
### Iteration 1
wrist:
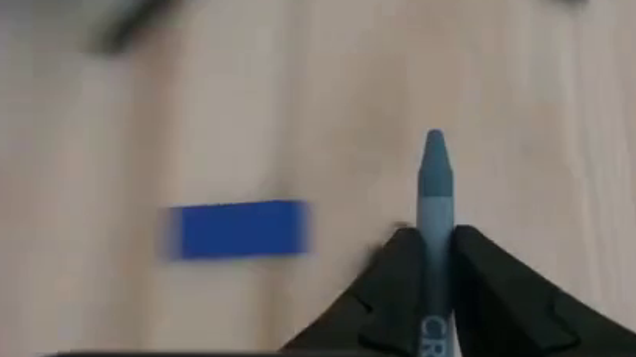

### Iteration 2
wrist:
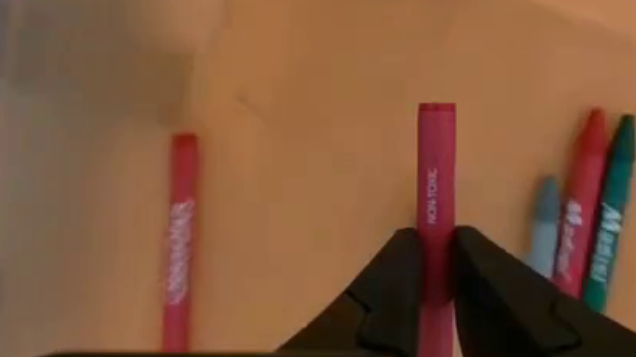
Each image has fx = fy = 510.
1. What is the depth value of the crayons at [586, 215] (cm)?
13.7
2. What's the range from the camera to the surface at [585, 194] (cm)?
13.6
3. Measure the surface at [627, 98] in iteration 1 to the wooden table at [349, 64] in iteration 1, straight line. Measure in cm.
11.7
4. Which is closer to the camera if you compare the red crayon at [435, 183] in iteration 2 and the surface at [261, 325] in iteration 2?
red crayon at [435, 183] in iteration 2
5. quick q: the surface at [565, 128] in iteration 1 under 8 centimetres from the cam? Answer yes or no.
No
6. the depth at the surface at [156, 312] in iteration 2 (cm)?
17.0
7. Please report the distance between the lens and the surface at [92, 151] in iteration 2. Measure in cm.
16.1
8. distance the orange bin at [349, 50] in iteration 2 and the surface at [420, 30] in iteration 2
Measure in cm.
2.1
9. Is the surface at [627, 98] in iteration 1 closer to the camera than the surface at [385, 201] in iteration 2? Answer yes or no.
No
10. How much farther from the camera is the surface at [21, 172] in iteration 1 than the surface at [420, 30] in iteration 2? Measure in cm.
6.5
